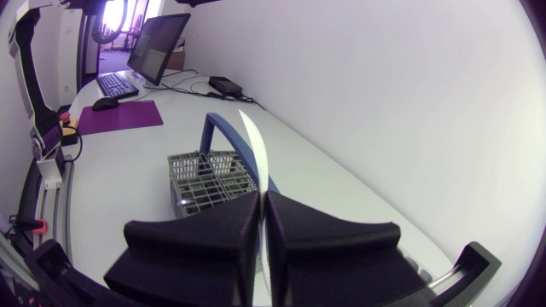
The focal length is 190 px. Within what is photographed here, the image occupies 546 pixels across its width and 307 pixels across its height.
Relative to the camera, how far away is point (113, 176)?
35.9cm

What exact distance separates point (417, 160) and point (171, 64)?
2196 millimetres

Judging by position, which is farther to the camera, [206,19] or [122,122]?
[206,19]

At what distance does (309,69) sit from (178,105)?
1.991 ft

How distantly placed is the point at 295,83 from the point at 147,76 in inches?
30.02

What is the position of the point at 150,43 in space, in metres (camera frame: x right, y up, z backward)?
(-0.659, 0.580, -0.865)

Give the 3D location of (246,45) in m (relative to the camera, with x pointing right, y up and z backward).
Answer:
(-0.121, 0.622, -1.116)

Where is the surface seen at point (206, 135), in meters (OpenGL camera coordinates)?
(-0.103, 0.015, -0.334)

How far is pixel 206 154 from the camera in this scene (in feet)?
1.169

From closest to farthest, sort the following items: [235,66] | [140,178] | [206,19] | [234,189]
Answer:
[234,189] → [140,178] → [235,66] → [206,19]

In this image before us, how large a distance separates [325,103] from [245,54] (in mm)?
655

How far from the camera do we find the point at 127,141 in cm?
48.5

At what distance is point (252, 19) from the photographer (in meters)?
1.040

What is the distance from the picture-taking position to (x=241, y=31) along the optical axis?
1.136m

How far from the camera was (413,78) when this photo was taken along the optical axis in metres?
0.490

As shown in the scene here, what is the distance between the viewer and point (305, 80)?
2.742 ft

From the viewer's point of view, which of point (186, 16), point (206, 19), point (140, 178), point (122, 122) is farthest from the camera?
point (206, 19)

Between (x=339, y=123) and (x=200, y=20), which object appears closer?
(x=339, y=123)

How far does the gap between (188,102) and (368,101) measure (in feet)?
2.560

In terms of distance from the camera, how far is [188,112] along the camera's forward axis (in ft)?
2.494

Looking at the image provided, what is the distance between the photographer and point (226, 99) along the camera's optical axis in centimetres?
102.1

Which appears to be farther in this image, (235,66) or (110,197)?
(235,66)

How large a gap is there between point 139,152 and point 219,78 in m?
0.846
